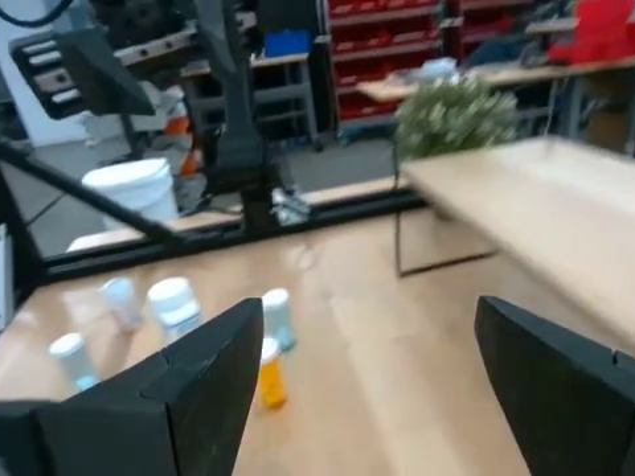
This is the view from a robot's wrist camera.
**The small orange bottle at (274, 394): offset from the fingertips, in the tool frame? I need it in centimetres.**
5.8 centimetres left, 20.5 centimetres down, 21.1 centimetres forward

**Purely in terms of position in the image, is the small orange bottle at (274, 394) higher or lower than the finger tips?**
lower

